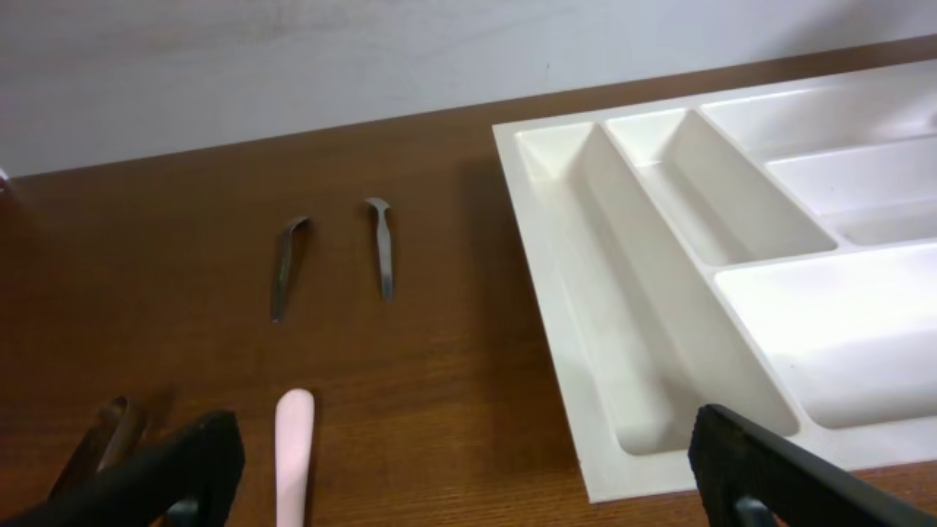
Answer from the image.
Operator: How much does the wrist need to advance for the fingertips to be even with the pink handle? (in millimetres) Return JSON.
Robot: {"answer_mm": 138}
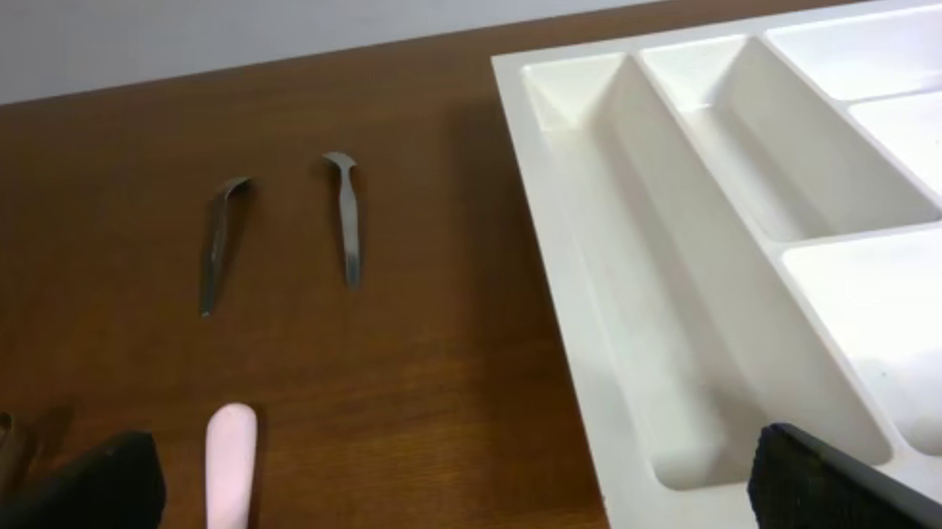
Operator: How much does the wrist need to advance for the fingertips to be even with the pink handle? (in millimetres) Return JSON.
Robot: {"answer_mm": 138}
